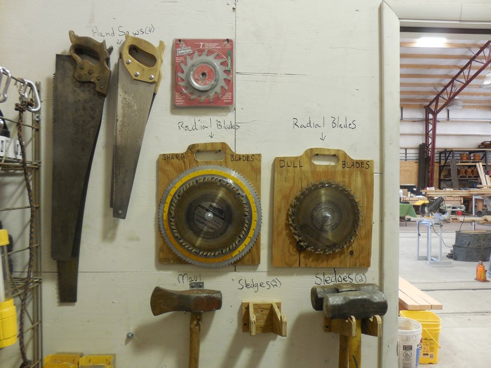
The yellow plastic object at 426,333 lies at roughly 2.52 meters from the camera.
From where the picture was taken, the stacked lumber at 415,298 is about 2.60 meters away.
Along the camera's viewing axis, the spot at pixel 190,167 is 1.70 meters out.
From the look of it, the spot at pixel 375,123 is 1.74 meters from the camera.
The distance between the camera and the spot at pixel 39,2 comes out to 1.70 meters.
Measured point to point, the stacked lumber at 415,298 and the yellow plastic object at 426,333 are 0.24 meters apart.
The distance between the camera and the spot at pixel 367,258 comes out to 1.72 meters.
